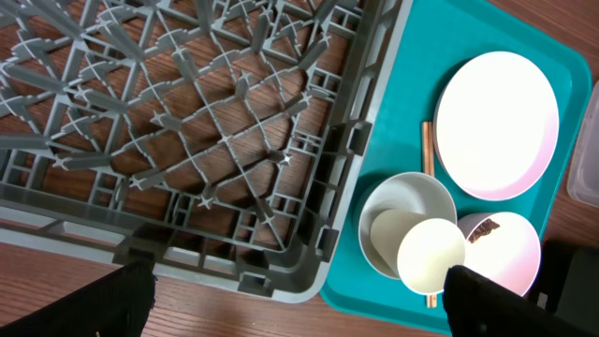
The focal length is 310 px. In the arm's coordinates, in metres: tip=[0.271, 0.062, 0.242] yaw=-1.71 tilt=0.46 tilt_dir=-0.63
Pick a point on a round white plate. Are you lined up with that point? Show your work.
Round white plate: pixel (496, 116)
Going straight down, the gripper lands at: (249, 189)
Error right in the picture ≈ 0.320 m
Error up in the picture ≈ 0.090 m
Picture right, in the arm's axes = (cos(yaw), sin(yaw)) = (cos(-1.71), sin(-1.71)) = (-0.139, -0.990)
Picture up, in the arm's axes = (-sin(yaw), cos(yaw)) = (0.990, -0.139)
Move = error right × picture right + error up × picture up = 0.320 × (-0.139, -0.990) + 0.090 × (0.990, -0.139) = (0.045, -0.329) m
Goal = tip + move = (0.271, 0.062) + (0.045, -0.329) = (0.316, -0.267) m
Length of the move = √(0.045² + (-0.329)²) = 0.332 m
Lined up (within 0.02 m)? 0.332 ≥ 0.02, so no
